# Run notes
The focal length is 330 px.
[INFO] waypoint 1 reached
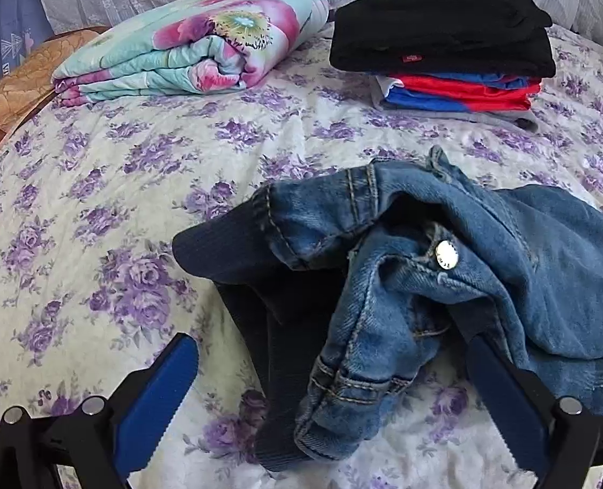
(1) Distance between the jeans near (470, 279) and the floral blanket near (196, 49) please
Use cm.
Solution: roughly 43.2 centimeters
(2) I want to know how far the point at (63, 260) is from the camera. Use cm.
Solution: roughly 20.5 centimeters
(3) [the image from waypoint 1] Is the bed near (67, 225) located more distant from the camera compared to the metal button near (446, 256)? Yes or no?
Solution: yes
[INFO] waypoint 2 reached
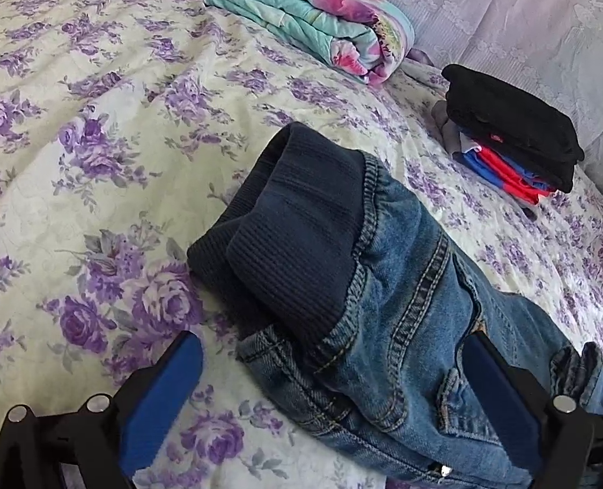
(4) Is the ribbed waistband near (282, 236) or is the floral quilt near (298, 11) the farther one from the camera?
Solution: the floral quilt
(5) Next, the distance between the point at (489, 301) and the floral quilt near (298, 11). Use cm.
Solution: roughly 46.2 centimeters
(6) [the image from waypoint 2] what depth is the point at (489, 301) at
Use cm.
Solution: roughly 16.9 centimeters
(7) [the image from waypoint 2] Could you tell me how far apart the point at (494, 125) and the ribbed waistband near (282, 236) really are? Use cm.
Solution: roughly 45.4 centimeters
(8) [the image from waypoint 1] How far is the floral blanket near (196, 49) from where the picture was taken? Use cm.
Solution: roughly 36.9 centimeters
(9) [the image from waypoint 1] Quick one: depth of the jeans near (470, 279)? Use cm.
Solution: roughly 9.7 centimeters
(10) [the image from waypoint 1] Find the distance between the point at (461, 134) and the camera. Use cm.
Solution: roughly 33.4 centimeters
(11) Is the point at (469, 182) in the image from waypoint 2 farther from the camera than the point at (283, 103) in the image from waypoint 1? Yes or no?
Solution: yes
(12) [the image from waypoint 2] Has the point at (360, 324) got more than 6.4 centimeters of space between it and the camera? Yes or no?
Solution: yes
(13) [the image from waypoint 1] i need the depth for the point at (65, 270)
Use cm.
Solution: roughly 19.7 centimeters
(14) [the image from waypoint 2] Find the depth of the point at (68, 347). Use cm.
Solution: roughly 8.4 centimeters
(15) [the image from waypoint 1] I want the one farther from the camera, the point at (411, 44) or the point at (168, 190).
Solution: the point at (411, 44)
